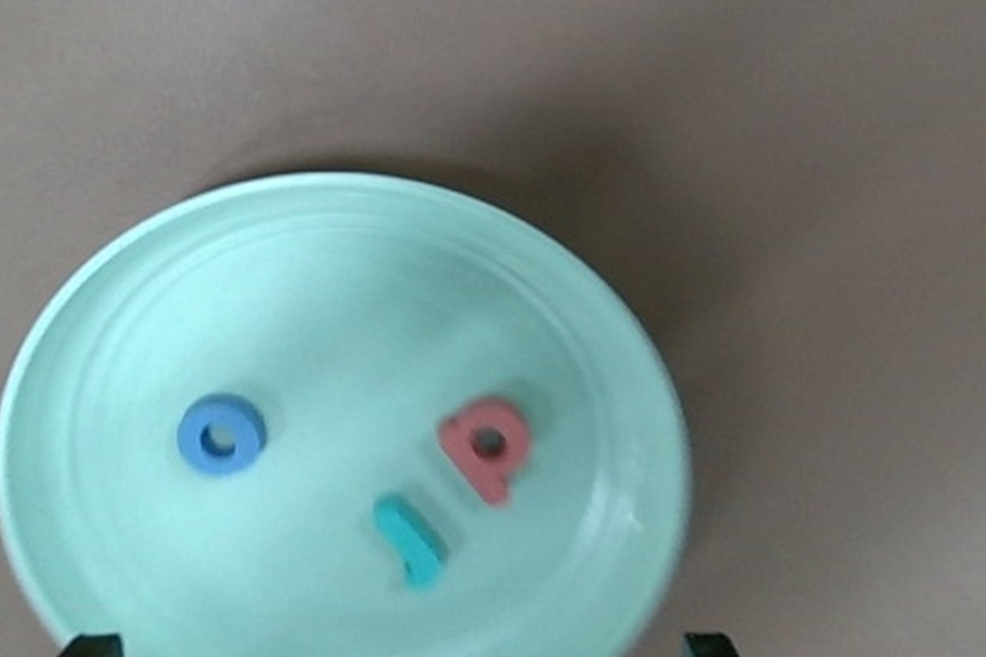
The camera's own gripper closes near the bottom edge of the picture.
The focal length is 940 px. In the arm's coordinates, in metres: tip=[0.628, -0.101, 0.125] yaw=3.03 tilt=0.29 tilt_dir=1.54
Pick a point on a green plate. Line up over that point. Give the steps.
Green plate: pixel (119, 338)
Spot straight below the gripper: (419, 358)
Error right in the image ≈ -0.084 m
Error up in the image ≈ 0.012 m
Image right, in the arm's axes = (cos(yaw), sin(yaw)) = (cos(3.03), sin(3.03)) = (-0.994, 0.111)
Image up, in the arm's axes = (-sin(yaw), cos(yaw)) = (-0.111, -0.994)
Move = error right × image right + error up × image up = -0.084 × (-0.994, 0.111) + 0.012 × (-0.111, -0.994) = (0.082, -0.021) m
Goal = tip + move = (0.628, -0.101) + (0.082, -0.021) = (0.710, -0.122) m
Distance to move = √(0.082² + (-0.021)²) = 0.085 m
Lined up before moving (within 0.02 m)? 0.085 ≥ 0.02, so no
